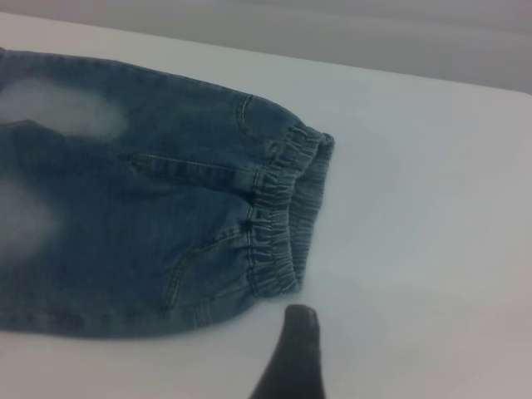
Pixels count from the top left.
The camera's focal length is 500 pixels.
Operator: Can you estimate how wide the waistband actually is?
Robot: 6.5 cm wide.
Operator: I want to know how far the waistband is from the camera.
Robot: 50.5 cm or so.
